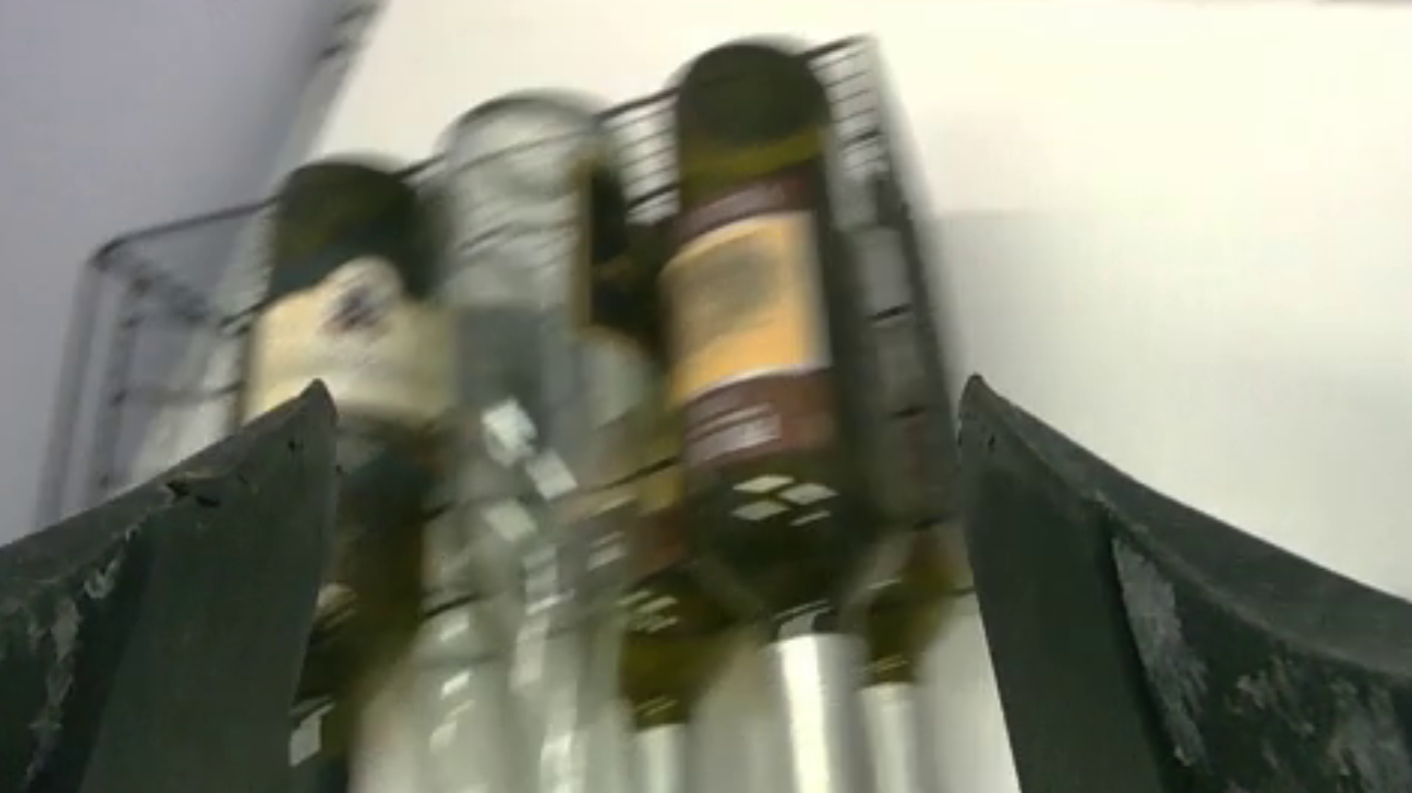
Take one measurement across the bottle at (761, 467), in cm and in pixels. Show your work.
Physical size: about 5.9 cm
Edges: (686, 474), (863, 459)
Apparent size = sqrt((863 - 686)^2 + (474 - 459)^2) = 178 px
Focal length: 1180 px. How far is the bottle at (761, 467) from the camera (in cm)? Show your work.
Depth = focal length * physical size / apparent size = 1180 * 5.9 / 178 = 39.1 cm
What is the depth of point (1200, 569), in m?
0.09
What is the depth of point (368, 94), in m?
0.76
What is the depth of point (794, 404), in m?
0.37
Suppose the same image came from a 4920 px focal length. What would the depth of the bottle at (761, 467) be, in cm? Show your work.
Depth = focal length * physical size / apparent size = 4920 * 5.9 / 178 = 163.1 cm
